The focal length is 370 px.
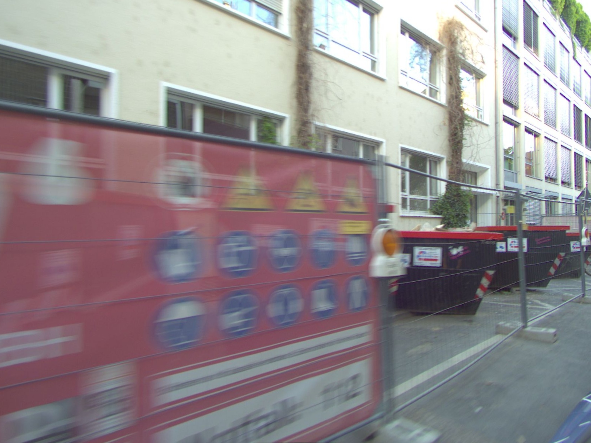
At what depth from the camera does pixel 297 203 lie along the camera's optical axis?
227 centimetres

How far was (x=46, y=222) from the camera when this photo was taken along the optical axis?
1486mm

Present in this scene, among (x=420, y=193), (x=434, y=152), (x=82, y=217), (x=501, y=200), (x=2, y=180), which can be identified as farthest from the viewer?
(x=501, y=200)

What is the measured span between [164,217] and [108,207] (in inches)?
9.3

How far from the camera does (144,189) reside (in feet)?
5.64

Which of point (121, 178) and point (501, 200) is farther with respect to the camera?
point (501, 200)

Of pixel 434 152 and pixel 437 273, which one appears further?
pixel 434 152

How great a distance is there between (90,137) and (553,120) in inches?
1016

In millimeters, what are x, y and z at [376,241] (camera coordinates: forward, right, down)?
(3025, 670, 164)

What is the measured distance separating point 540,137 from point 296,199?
22.6m

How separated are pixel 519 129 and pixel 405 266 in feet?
52.3

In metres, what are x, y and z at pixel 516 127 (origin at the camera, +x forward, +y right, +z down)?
(18.03, 10.99, -4.52)

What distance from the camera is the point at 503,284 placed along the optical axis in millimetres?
8923

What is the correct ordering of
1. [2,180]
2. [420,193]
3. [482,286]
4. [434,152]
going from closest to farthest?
[2,180], [482,286], [434,152], [420,193]

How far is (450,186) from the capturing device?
513 inches

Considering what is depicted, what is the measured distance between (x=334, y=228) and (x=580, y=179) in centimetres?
2965

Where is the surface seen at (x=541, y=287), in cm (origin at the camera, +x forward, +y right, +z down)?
(934, 631, 161)

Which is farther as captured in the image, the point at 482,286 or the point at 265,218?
the point at 482,286

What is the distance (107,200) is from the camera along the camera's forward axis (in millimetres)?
1633

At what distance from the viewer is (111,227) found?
1635 millimetres

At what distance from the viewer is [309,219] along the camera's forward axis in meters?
2.27

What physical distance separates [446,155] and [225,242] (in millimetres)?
11491

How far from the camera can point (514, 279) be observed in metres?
8.83
